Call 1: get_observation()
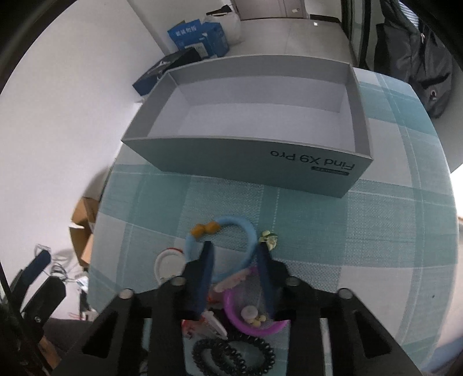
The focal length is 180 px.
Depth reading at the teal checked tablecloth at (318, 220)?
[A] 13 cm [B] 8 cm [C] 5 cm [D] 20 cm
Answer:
[A] 13 cm
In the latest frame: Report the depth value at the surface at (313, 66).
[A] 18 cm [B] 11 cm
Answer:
[B] 11 cm
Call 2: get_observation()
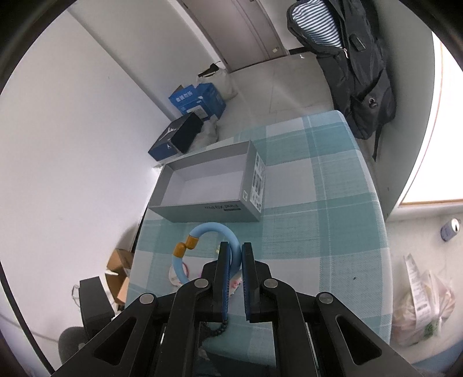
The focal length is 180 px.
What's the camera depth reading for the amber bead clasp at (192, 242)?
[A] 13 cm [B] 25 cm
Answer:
[A] 13 cm
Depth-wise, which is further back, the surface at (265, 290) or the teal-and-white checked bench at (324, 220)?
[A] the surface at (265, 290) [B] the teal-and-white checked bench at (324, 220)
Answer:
[B] the teal-and-white checked bench at (324, 220)
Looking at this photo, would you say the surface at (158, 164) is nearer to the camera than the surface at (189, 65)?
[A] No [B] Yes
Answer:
[B] Yes
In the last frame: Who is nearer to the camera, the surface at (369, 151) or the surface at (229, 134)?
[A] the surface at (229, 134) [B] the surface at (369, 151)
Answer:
[B] the surface at (369, 151)
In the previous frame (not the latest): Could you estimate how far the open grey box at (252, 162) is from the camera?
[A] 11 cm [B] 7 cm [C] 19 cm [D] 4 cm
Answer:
[A] 11 cm
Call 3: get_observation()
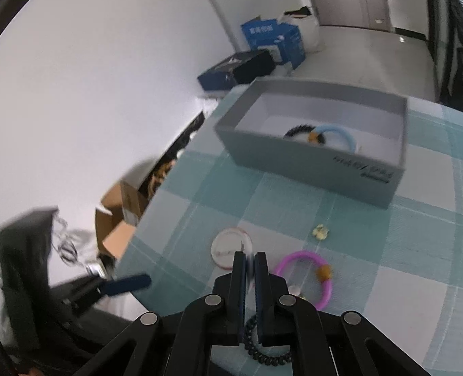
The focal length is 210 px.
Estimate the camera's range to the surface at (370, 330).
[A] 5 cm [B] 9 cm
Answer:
[A] 5 cm
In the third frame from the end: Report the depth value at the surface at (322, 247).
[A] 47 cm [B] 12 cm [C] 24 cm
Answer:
[B] 12 cm
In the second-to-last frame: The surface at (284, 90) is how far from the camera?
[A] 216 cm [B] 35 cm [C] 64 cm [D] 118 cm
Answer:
[D] 118 cm
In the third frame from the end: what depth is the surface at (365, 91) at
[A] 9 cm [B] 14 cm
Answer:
[B] 14 cm
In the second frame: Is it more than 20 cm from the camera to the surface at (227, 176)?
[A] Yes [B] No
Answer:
[A] Yes
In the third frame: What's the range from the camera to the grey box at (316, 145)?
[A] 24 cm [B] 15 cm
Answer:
[B] 15 cm
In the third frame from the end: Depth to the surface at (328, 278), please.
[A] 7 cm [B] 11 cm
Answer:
[B] 11 cm
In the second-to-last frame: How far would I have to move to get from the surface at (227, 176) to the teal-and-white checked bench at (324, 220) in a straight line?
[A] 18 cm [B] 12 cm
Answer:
[A] 18 cm
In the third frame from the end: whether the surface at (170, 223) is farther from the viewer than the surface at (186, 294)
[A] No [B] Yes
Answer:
[B] Yes
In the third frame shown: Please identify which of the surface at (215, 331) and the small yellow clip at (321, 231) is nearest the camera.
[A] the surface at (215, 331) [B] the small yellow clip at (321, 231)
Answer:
[A] the surface at (215, 331)
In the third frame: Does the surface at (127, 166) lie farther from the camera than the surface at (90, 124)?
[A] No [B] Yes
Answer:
[B] Yes
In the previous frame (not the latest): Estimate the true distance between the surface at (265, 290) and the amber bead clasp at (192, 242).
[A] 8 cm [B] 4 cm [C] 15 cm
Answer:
[A] 8 cm
